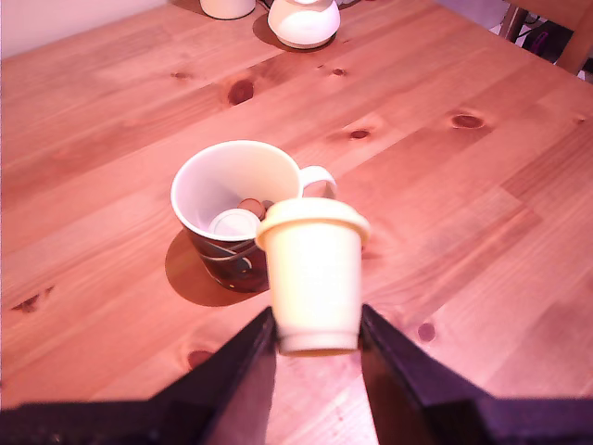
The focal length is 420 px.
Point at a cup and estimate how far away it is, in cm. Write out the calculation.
Location: (311, 238)
Edge pixels: (269, 276), (360, 276)
Apparent size = 360 - 269 = 91 px
Real size ~ 2.7 cm
Depth = focal length * real size / apparent size = 420 * 2.7 / 91 = 12.5 cm
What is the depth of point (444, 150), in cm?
38.8
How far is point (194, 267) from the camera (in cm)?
31.6
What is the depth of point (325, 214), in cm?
11.9
